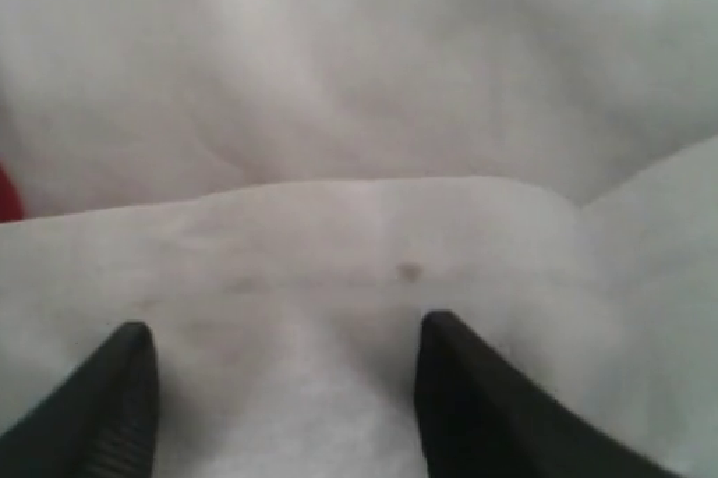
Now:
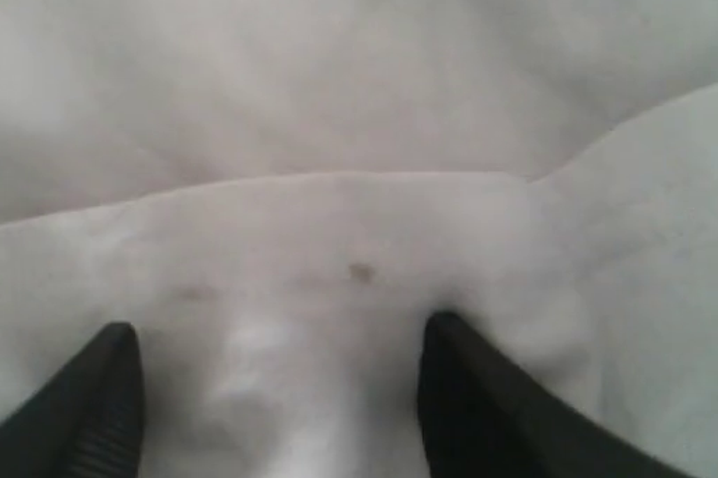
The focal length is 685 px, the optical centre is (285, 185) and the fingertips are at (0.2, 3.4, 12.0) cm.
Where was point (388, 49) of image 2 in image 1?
[452, 78]
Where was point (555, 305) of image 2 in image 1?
[595, 313]
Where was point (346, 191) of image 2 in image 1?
[396, 197]
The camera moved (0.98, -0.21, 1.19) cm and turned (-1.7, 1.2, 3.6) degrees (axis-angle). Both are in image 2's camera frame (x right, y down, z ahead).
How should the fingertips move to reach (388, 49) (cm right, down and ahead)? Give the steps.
Match in image 1: (452, 78)
Lens distortion: small
Without the rotation = (452, 78) rotated by (1.7, -1.2, -3.6) degrees = (430, 48)
Shift in x = 430 - 388 = 42 px
Pixels from centre = 430 - 285 = 145 px
Depth = (focal length * move right - pixels from centre * move ahead) / shift = (685 * 0.98 - 145 * 1.19) / 42 = (671.3 - 172.55) / 42 = 498.75 / 42 = 11.9 cm
Right of the camera = (x - centre x) * depth / focal length = (388 - 285) * 11.9 / 685 = 1.8 cm
Down from the camera = (y - centre y) * depth / focal length = (49 - 185) * 11.9 / 685 = -2.4 cm
From the fingertips = (right, down, depth) - fingertips = (1.8, -2.4, 11.9) - (0.2, 3.4, 12.0) = (1.6, -5.8, -0.1) cm
Is that point where the fingertips would close? no
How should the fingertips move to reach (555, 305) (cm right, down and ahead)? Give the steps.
Match in image 1: (595, 313)
Lens distortion: small, but the point shifts too little to triangulate reliably
Estimated depth ~ 12.4 cm
Right of the camera = (x - centre x) * depth / focal length = (555 - 285) * 12.4 / 685 = 4.9 cm
Down from the camera = (y - centre y) * depth / focal length = (305 - 185) * 12.4 / 685 = 2.2 cm
From the fingertips = (right, down, depth) - fingertips = (4.9, 2.2, 12.4) - (0.2, 3.4, 12.0) = (4.7, -1.2, 0.4) cm
Is that point where the fingertips would close? maybe
